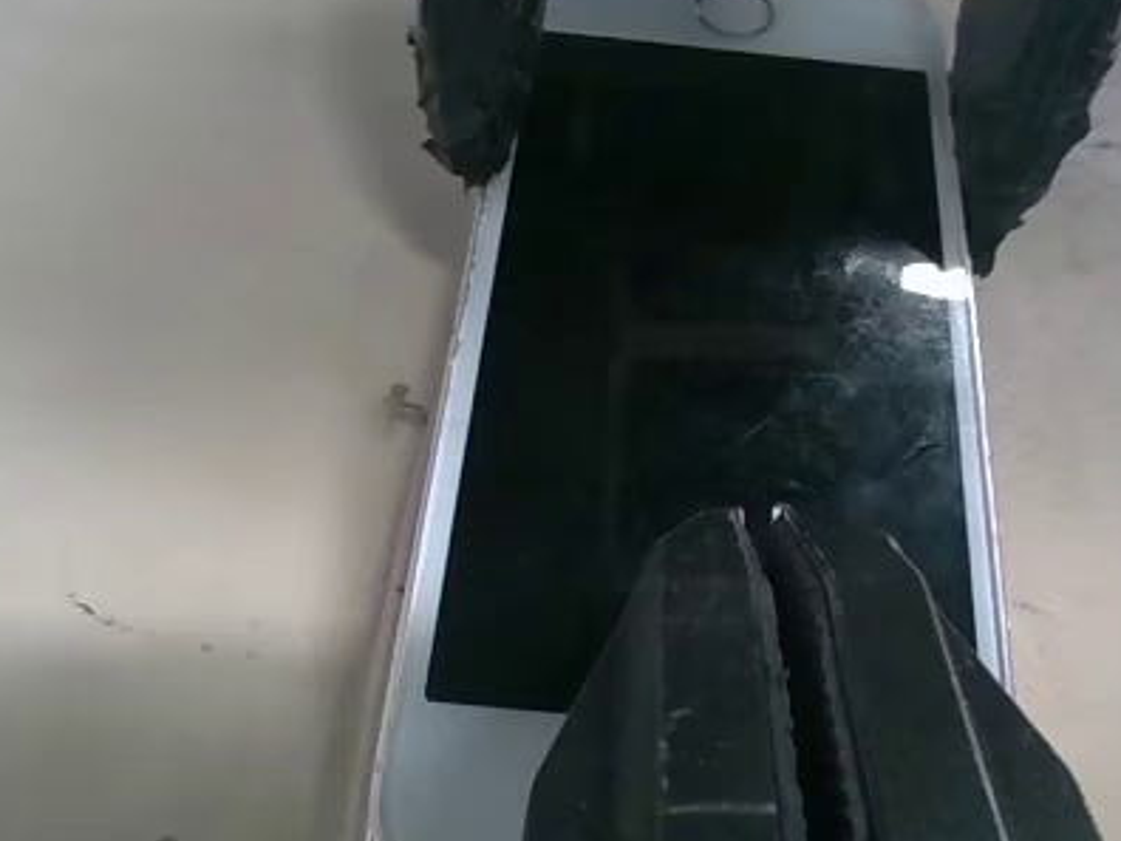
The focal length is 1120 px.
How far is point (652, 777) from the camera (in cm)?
6.3
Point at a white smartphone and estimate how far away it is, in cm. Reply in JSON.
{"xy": [720, 310], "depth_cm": 12.1}
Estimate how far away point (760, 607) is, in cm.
7.6
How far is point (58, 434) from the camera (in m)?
0.12
